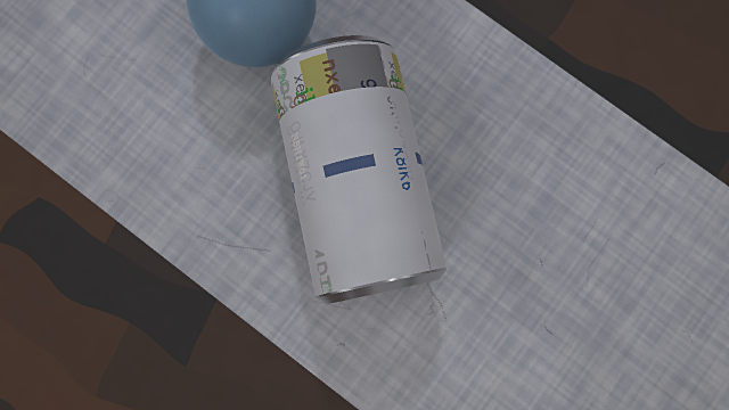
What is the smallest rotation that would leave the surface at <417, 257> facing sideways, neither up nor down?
57 deg
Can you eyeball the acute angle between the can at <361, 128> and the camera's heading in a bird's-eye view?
13 deg
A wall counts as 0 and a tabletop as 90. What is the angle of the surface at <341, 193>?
72 deg
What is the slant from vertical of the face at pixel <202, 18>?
33 deg
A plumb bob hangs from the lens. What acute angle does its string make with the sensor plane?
82 deg
